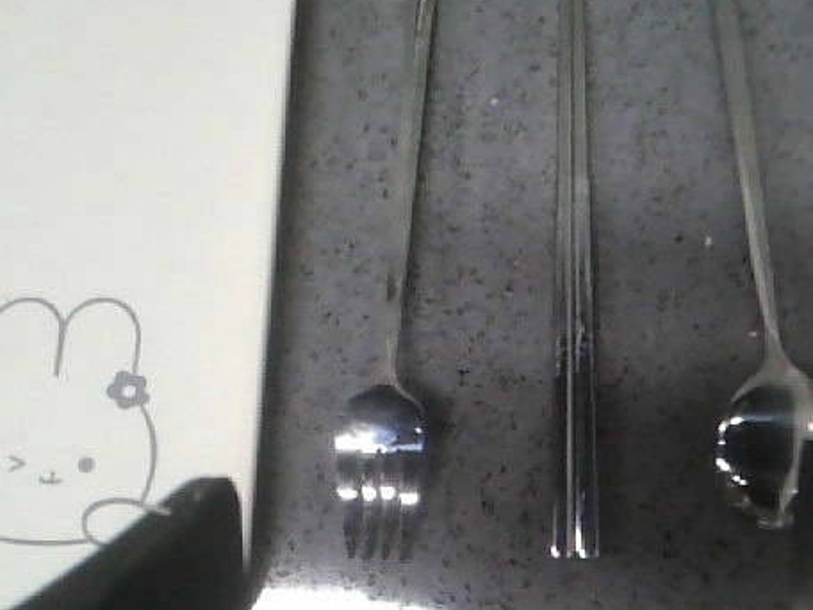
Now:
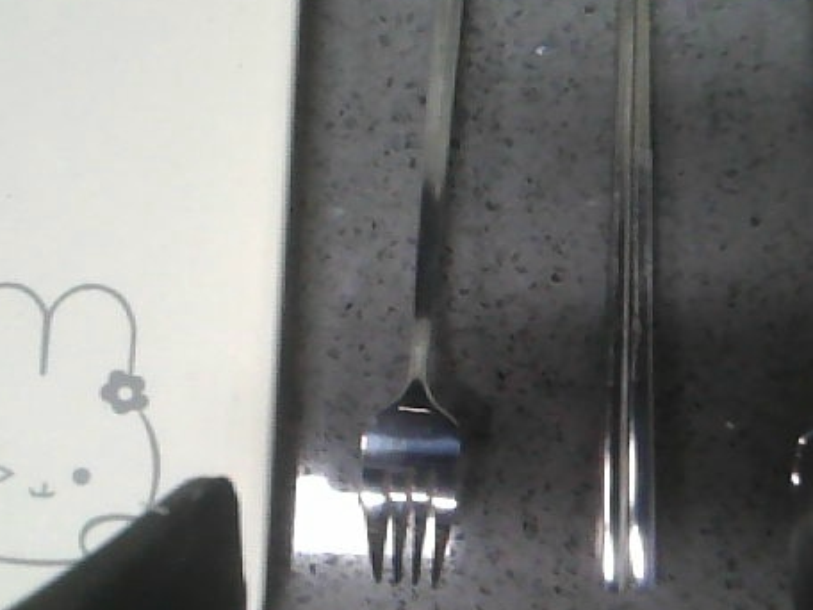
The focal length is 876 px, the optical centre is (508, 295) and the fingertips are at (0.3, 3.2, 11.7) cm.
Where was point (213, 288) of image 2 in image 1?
[209, 299]
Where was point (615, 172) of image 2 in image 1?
[559, 197]
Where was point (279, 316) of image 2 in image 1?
[266, 321]
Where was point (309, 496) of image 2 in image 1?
[290, 480]
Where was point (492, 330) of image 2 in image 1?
[454, 334]
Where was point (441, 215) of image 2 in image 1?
[409, 235]
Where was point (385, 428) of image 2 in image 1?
[359, 417]
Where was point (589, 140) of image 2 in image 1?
[536, 173]
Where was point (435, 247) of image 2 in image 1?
[404, 261]
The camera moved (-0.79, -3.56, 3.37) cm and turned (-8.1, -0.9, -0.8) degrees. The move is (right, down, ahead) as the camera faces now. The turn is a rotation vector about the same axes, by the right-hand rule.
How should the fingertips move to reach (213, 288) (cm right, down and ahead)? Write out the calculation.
Match in image 1: (209, 299)
Lens distortion: small
With the camera's turn undone = (209, 299) rotated by (8.1, 0.9, 0.8) degrees = (222, 171)
Disparity in y = 171 - 288 = -117 px
Pixels from centre = 171 - 295 = -124 px
Depth = (focal length · move down - pixels from centre · move ahead) / disparity = (876 · (-3.56) - (-124) · 3.37) / (-117) = (-3118.56 - (-417.88)) / (-117) = -2700.68 / (-117) = 23.1 cm
Right of the camera = (x - centre x) · depth / focal length = (213 - 508) · 23.1 / 876 = -7.8 cm
Down from the camera = (y - centre y) · depth / focal length = (288 - 295) · 23.1 / 876 = -0.2 cm
From the fingertips = (right, down, depth) - fingertips = (-7.8, -0.2, 23.1) - (0.3, 3.2, 11.7) = (-8.1, -3.4, 11.4) cm
Would the fingertips close on that exact spot? no
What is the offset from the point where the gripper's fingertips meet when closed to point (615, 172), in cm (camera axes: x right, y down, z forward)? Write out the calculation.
Match in image 1: (559, 197)
Lens distortion: small
With the camera's turn undone = (559, 197) rotated by (8.1, 0.9, 0.8) degrees = (577, 69)
Disparity in y = 69 - 172 = -103 px
Pixels from centre = 69 - 295 = -226 px
Depth = (focal length · move down - pixels from centre · move ahead) / disparity = (876 · (-3.56) - (-226) · 3.37) / (-103) = (-3118.56 - (-761.62)) / (-103) = -2356.94 / (-103) = 22.9 cm
Right of the camera = (x - centre x) · depth / focal length = (615 - 508) · 22.9 / 876 = 2.8 cm
Down from the camera = (y - centre y) · depth / focal length = (172 - 295) · 22.9 / 876 = -3.2 cm
From the fingertips = (right, down, depth) - fingertips = (2.8, -3.2, 22.9) - (0.3, 3.2, 11.7) = (2.5, -6.4, 11.2) cm
Would the fingertips close on that exact spot? no
